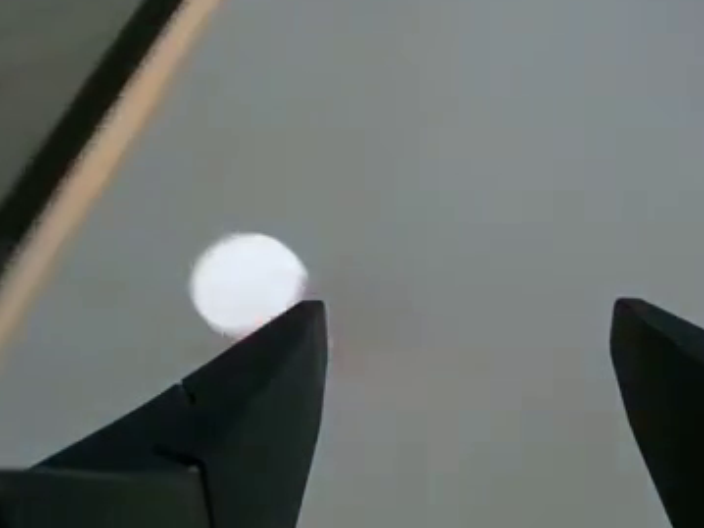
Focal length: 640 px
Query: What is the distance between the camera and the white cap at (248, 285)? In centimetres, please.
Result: 15.8 cm
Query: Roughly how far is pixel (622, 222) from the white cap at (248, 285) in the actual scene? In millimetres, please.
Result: 135 mm
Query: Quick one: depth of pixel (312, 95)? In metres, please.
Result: 0.262 m
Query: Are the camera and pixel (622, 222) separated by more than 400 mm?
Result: No
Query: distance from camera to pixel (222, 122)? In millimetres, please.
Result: 262 mm
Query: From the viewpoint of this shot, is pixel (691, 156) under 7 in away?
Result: No
